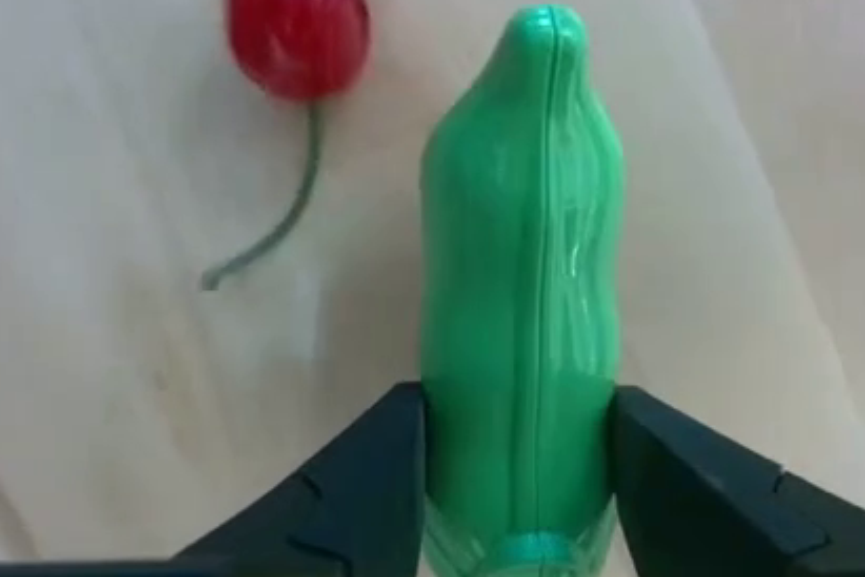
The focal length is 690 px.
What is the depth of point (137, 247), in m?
0.13
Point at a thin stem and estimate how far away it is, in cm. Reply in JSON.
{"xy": [253, 253], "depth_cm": 13.5}
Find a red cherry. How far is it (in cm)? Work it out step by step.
Pixel: (295, 11)
Opposite edges: (226, 16), (367, 16)
Size in the image = 367 - 226 = 141 px
Physical size: about 2.3 cm
Depth = focal length * physical size / size in the image = 690 * 2.3 / 141 = 11.3 cm
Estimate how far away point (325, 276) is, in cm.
13.6
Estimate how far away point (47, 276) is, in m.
0.13
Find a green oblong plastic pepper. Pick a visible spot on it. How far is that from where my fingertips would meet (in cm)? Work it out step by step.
Where the fingertips would meet: pixel (535, 411), depth: about 10.9 cm
Green oblong plastic pepper: pixel (520, 165), depth: about 9.6 cm
Ahead = object depth - fingertip depth = 9.6 - 10.9 = -1.3 cm
Right of the fingertips: about -0.3 cm
Down from the fingertips: about -3.6 cm
Total distance = sqrt(ahead^2 + right^2 + down^2) = sqrt((-1.3)^2 + (-0.3)^2 + (-3.6)^2) = 3.8 cm
